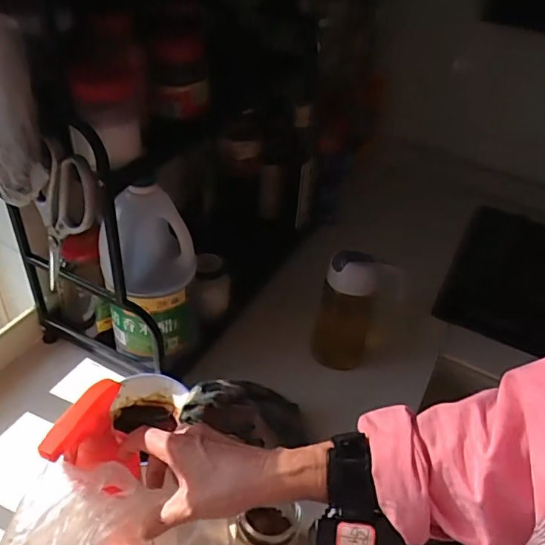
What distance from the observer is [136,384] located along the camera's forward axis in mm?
683

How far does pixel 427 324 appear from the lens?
34.62 inches

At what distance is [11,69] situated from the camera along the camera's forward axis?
46.7cm

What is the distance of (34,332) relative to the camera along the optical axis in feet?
2.558

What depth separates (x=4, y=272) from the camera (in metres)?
0.837

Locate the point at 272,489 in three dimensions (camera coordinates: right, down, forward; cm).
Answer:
(0.0, 16.7, 39.7)

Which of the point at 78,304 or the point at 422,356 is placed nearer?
the point at 78,304

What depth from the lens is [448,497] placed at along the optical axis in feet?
1.243

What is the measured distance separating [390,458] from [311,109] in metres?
0.695

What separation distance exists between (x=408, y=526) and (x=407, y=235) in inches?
40.63

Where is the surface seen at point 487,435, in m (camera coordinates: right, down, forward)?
(0.155, 0.117, 0.372)

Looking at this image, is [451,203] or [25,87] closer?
[25,87]

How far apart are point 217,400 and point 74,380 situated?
253 mm

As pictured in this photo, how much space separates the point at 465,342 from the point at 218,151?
1.804ft

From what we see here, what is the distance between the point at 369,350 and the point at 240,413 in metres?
0.270

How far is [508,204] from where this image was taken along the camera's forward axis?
1269 mm

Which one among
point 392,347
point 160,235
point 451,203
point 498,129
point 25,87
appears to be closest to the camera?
point 25,87

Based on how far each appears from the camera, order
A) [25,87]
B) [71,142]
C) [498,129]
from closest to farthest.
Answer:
[25,87] → [71,142] → [498,129]

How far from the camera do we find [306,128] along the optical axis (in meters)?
0.934

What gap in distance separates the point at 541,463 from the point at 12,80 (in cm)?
52.7

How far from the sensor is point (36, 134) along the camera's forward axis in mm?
505

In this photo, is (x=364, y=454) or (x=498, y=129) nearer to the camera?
(x=364, y=454)

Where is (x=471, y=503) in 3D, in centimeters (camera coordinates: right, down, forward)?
(14.1, 16.4, 36.7)
